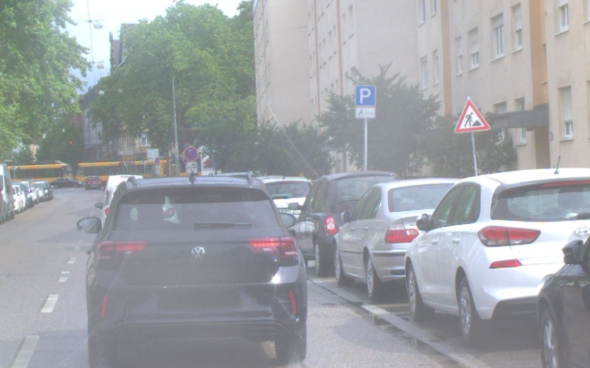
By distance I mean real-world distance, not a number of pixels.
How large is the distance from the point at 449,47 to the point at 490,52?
8954 millimetres

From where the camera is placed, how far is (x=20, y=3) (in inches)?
1802

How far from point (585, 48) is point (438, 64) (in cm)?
3056

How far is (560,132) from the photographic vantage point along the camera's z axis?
160 ft

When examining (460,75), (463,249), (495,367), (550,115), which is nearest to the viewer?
(495,367)

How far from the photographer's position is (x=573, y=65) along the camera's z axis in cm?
4557

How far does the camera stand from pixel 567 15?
45.8 m

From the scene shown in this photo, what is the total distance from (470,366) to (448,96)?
48051 millimetres

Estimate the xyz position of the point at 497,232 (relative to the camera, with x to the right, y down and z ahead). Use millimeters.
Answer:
(1700, 404, 14497)

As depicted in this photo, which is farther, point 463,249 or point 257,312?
point 463,249

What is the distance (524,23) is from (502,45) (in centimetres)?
405

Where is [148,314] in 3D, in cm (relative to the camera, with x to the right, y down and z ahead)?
(-108, 95, 1255)

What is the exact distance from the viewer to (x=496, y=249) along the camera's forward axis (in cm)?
1432

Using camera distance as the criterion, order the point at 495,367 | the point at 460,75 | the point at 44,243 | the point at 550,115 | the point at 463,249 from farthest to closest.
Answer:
the point at 460,75
the point at 550,115
the point at 463,249
the point at 495,367
the point at 44,243

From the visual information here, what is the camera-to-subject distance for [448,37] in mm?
69491

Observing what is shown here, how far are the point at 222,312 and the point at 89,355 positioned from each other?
1041 mm

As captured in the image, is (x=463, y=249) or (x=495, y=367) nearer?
(x=495, y=367)

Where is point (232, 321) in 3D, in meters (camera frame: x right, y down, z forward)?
(-0.47, 1.02, 12.82)

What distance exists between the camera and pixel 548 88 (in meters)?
49.0

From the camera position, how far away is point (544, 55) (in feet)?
161

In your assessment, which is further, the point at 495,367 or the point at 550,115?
the point at 550,115

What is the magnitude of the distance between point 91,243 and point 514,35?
43.8 meters

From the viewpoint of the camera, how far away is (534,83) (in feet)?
167
